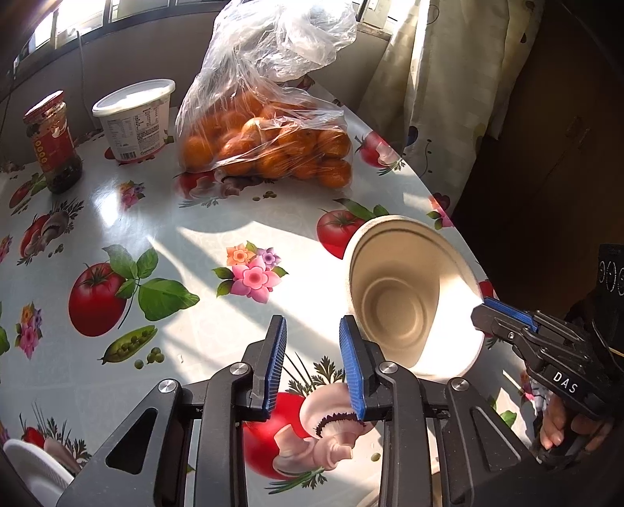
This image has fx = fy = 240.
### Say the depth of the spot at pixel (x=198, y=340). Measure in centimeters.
15 centimeters

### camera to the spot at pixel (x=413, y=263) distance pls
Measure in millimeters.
202 millimeters

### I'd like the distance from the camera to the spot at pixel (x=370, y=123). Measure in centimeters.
54 centimeters

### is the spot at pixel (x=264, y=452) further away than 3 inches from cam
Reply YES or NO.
YES

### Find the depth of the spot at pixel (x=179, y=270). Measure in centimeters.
17 centimeters

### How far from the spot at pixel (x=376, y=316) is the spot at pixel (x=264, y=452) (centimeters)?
13 centimeters

